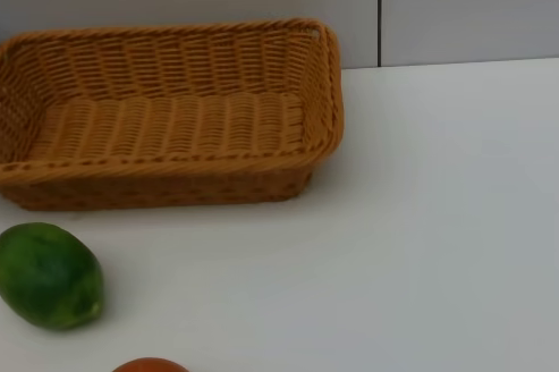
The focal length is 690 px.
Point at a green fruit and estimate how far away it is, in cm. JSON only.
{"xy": [45, 275], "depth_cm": 43.9}
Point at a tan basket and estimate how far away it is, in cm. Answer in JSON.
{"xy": [219, 113], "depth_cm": 63.8}
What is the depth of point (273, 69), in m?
0.648
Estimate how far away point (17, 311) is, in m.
0.451
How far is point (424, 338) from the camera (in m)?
0.463
